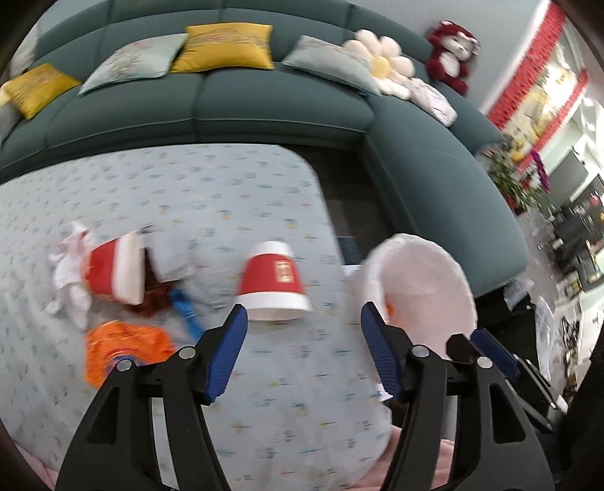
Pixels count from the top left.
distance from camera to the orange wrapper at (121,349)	17.5 cm.
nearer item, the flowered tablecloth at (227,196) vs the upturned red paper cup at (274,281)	The upturned red paper cup.
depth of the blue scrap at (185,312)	22.4 cm.
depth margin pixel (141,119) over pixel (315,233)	21.6 cm.
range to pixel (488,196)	70.9 cm.
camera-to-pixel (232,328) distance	9.8 cm.
